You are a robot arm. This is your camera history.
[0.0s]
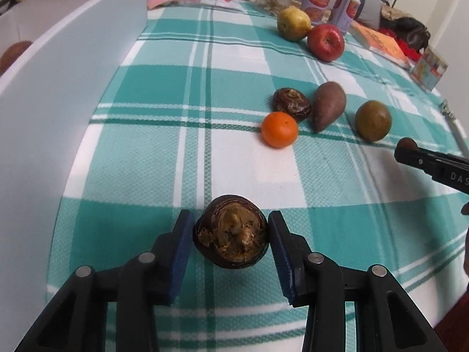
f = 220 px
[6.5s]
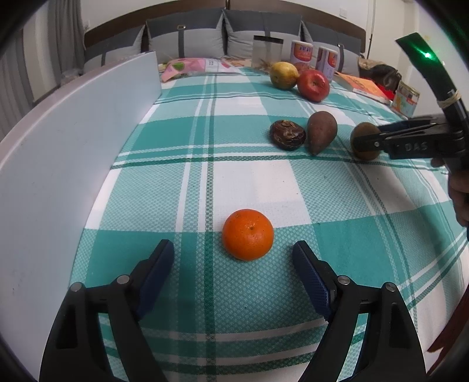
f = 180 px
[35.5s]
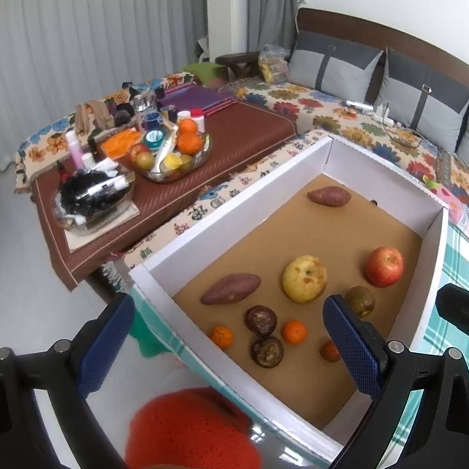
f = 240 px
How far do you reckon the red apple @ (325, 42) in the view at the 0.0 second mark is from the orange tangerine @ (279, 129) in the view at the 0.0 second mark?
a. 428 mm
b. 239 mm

b. 239 mm

